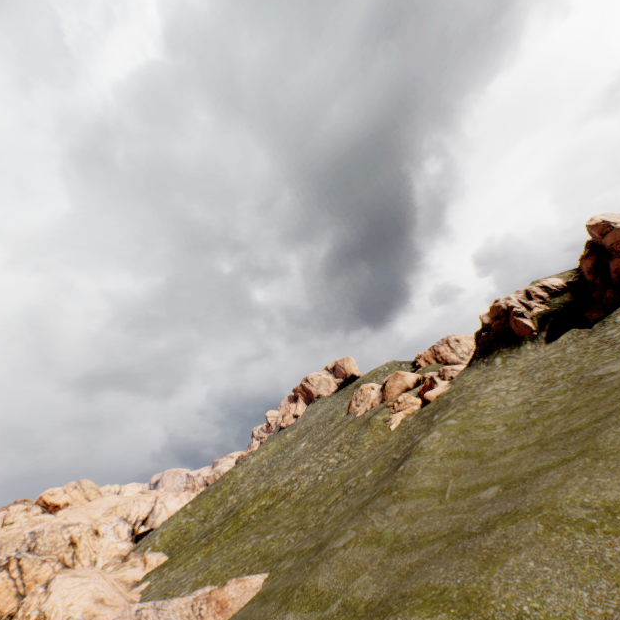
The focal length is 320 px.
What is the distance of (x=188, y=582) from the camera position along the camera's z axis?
83.8 feet

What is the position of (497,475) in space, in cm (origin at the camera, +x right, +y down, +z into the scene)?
(700, 620, 1197)

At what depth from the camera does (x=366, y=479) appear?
25.7m

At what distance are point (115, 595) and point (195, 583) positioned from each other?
11.0m

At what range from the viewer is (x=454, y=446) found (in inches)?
677

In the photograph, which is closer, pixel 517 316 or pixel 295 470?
pixel 517 316

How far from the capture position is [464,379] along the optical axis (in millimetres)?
32033

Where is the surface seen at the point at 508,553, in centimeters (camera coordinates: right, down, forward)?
(397, 487, 641)

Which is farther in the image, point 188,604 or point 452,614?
point 188,604

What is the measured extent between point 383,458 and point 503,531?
22628 millimetres

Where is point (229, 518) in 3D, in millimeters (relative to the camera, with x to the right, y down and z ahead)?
(-12014, 31239, 48091)

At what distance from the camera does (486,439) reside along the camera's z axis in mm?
16489

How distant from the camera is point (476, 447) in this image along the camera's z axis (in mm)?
16071

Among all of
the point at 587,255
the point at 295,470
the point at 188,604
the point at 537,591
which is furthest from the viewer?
the point at 295,470

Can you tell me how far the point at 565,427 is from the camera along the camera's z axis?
41.5 ft

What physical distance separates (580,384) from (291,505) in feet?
101

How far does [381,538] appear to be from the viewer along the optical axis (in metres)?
12.1

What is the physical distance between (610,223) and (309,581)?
33.9m

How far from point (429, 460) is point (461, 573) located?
1116cm

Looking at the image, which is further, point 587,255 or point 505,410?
point 587,255

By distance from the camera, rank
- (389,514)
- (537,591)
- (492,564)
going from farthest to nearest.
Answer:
1. (389,514)
2. (492,564)
3. (537,591)

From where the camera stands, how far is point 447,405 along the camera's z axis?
89.1 feet

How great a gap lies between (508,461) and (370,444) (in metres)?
37.6
